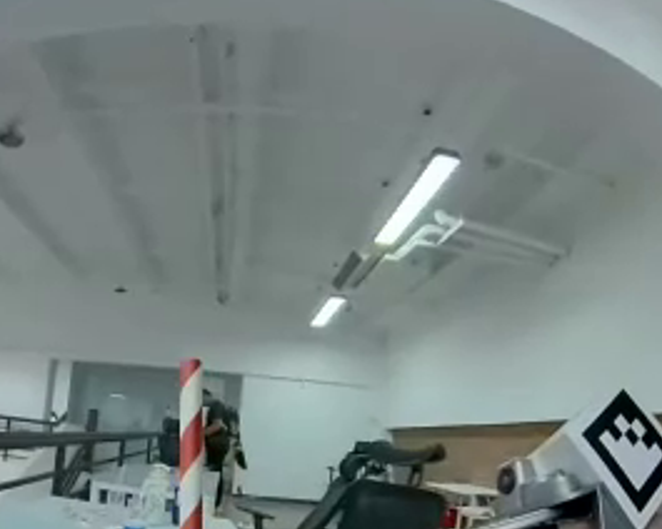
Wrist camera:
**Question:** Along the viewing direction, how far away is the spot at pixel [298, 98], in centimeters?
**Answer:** 301.9 centimeters.

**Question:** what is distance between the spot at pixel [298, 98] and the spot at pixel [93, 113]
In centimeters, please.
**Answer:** 162.2 centimeters.

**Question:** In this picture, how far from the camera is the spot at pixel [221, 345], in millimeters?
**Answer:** 5819 millimeters.

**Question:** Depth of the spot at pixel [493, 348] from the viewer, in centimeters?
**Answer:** 466.4 centimeters.

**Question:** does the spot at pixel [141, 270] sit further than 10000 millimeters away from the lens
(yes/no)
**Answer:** No.

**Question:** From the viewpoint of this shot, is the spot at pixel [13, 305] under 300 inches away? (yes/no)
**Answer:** Yes.

